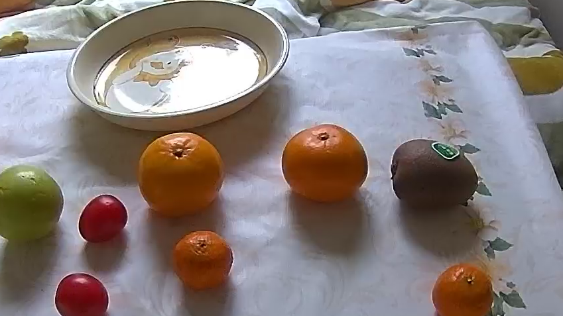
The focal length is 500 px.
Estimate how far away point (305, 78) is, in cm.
42.8
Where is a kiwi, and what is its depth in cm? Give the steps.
Pixel: (431, 173)
Edge pixels: (434, 142), (434, 207)
Span in pixels = 207 - 142 = 65 px
Actual span ≈ 4.4 cm
Depth = focal length · actual span / span in pixels = 500 · 4.4 / 65 = 33.8 cm
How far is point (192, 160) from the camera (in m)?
0.303
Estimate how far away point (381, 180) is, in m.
0.355
